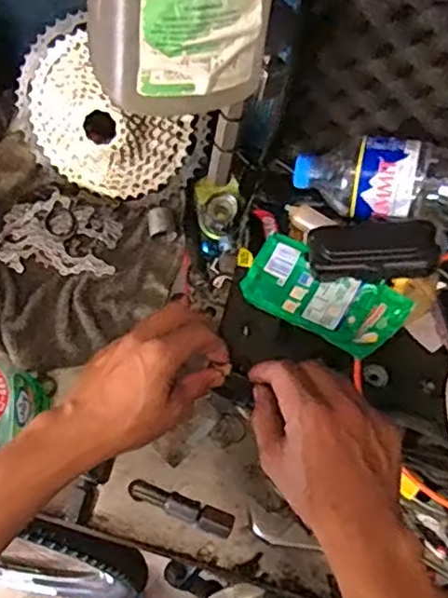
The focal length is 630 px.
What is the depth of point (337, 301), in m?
0.566
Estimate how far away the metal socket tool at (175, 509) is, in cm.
56.2
